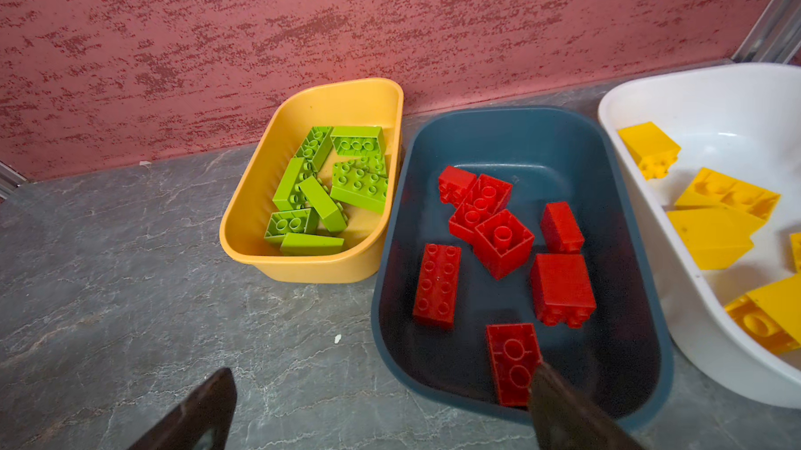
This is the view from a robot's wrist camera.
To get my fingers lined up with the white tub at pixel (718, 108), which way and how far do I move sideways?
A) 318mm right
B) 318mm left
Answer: A
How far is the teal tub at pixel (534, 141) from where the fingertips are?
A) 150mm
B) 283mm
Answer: B
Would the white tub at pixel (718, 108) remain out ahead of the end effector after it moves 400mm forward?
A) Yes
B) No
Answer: B
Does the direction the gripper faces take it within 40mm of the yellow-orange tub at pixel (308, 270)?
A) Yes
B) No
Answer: B
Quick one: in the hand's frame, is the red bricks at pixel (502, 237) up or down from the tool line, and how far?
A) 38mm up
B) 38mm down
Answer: B
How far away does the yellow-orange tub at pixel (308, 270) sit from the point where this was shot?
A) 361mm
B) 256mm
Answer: B
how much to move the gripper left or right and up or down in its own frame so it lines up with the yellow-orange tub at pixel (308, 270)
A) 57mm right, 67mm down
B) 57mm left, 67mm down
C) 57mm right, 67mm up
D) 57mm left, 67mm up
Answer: B
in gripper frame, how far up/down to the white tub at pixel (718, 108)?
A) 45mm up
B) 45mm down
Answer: A
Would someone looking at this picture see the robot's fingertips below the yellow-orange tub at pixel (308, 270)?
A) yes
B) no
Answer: A
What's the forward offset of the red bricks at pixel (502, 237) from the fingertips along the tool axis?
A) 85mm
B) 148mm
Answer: B
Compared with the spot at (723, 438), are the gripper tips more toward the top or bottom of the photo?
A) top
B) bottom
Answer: A
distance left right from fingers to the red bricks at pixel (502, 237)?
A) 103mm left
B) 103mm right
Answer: B
